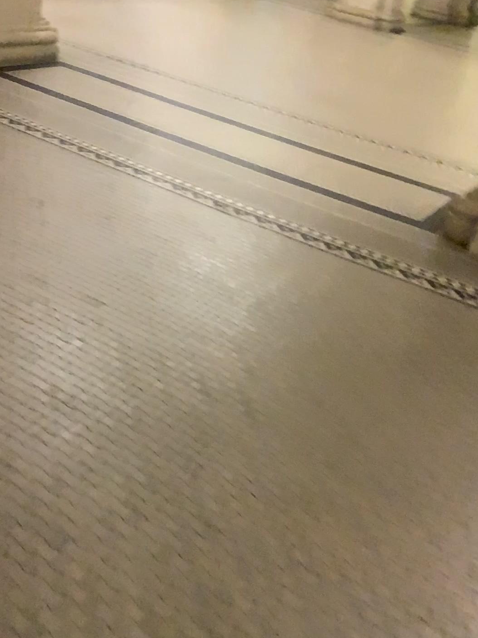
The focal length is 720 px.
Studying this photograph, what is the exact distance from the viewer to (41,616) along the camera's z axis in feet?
4.45

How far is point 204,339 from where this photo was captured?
236cm

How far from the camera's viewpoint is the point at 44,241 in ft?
9.11

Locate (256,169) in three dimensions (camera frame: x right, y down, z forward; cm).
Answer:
(9, -82, 403)

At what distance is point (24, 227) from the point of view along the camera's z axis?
2854 mm

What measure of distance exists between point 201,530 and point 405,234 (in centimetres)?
233

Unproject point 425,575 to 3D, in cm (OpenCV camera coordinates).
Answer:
(43, 58, 164)

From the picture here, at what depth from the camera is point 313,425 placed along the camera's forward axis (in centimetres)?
206

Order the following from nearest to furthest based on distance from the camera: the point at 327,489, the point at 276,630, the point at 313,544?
the point at 276,630 < the point at 313,544 < the point at 327,489

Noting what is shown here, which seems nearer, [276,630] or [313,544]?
[276,630]

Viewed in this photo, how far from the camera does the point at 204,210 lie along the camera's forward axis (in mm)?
3374

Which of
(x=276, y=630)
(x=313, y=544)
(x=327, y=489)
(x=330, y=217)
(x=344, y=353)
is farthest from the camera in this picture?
(x=330, y=217)

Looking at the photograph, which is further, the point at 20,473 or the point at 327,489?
the point at 327,489

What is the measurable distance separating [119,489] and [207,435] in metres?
0.33

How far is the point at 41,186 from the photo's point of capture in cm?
326

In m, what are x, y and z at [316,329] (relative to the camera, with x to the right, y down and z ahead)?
(0.28, 0.04, 2.56)

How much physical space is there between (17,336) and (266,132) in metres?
3.00

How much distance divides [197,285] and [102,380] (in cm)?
74

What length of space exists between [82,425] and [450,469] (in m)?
1.01

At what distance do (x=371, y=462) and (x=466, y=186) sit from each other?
9.82 ft

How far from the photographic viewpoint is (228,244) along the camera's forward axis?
10.1ft

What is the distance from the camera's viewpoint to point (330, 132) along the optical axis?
5.01m
